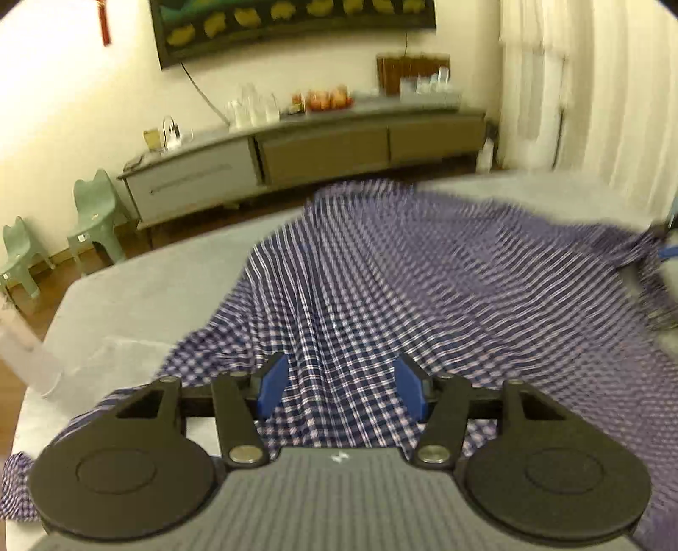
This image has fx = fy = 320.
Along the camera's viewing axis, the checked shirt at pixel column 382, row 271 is 15 inches out.
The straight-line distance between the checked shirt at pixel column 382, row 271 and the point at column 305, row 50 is 55 inches.
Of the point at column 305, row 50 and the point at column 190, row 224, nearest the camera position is the point at column 305, row 50.
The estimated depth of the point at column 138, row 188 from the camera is 45 inches.
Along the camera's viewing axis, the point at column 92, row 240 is 46 inches out.
